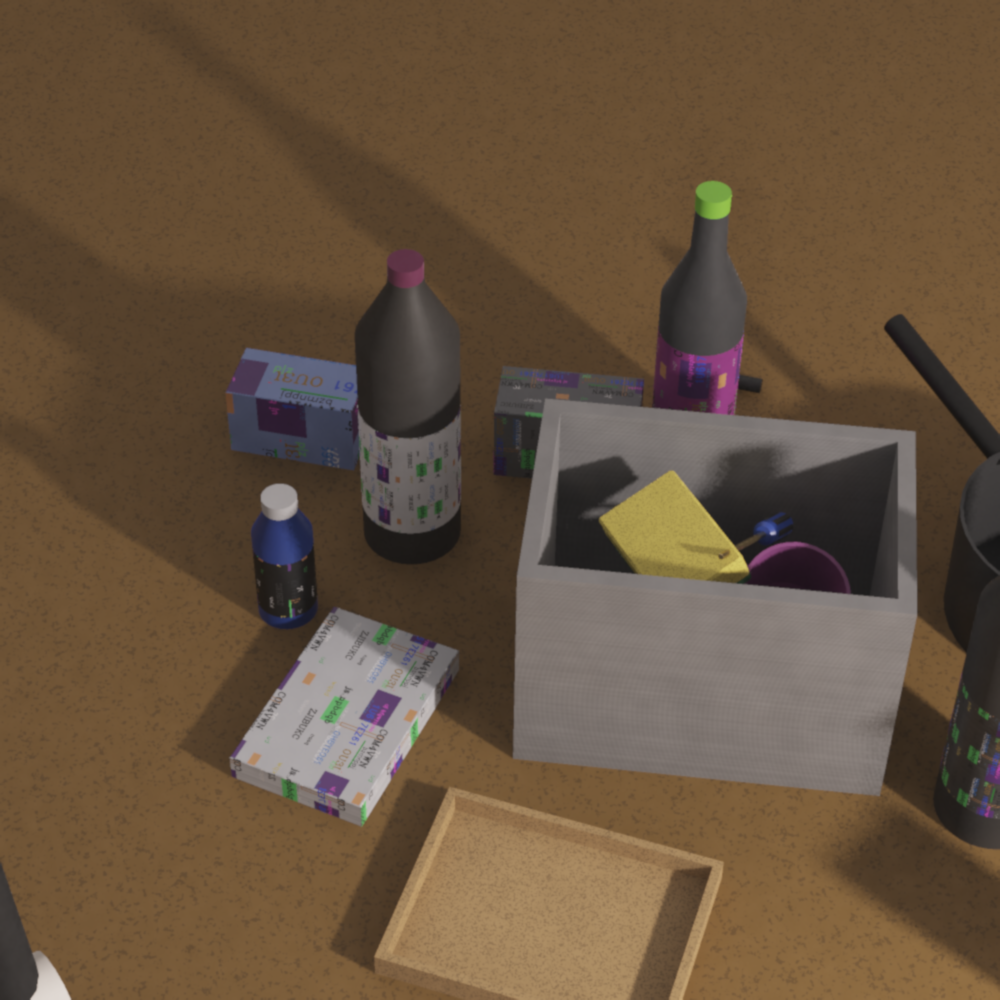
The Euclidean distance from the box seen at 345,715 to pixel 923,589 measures fifty-three centimetres.
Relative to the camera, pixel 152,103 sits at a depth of two hundred fifty-two centimetres.
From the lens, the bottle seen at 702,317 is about one hundred ninety-eight centimetres away.
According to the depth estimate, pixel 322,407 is two hundred seven centimetres from the camera.
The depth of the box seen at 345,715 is one hundred eighty-eight centimetres.
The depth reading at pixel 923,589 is two hundred two centimetres.
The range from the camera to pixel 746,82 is two hundred fifty-six centimetres.
